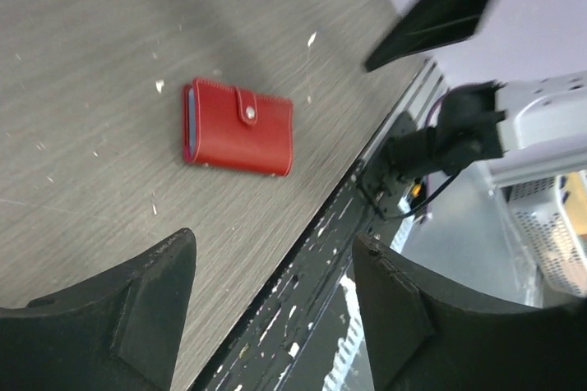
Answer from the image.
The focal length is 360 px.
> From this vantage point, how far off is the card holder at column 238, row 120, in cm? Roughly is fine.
31 centimeters
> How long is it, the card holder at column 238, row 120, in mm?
105 millimeters
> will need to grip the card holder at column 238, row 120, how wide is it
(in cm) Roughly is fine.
7 centimeters
